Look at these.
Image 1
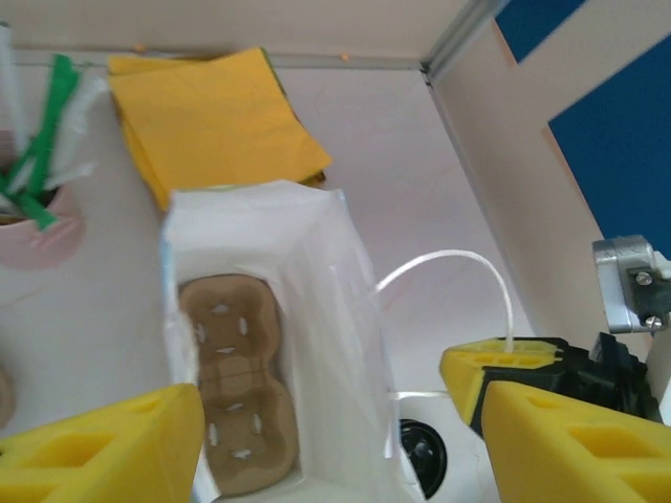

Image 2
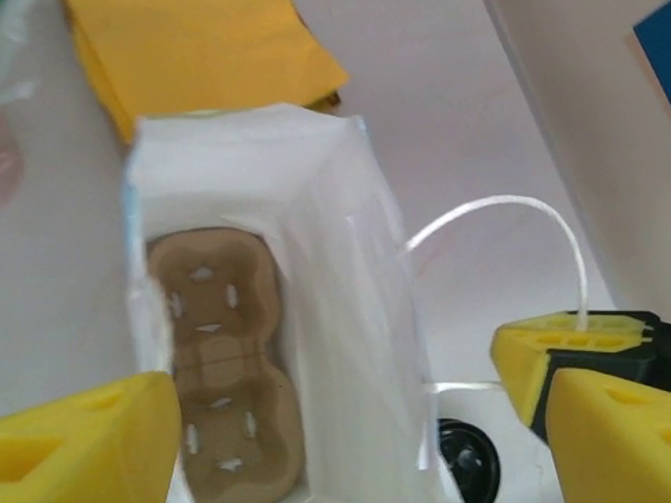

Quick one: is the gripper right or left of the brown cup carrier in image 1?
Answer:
right
